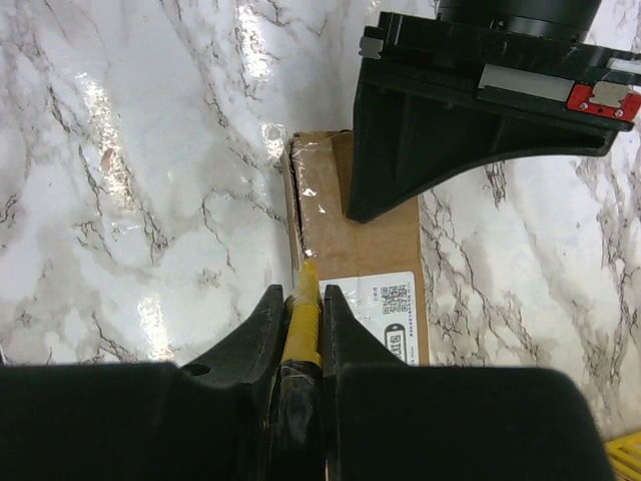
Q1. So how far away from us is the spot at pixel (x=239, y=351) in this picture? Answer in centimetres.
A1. 8.6 cm

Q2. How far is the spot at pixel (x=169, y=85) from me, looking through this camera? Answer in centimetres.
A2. 26.7 cm

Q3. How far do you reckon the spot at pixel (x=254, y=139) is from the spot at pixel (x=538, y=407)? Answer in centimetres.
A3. 27.2 cm

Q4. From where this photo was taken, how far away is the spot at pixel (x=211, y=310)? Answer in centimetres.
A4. 28.4 cm

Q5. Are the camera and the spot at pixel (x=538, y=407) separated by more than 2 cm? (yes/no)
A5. Yes

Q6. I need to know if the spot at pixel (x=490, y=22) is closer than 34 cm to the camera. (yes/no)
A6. Yes

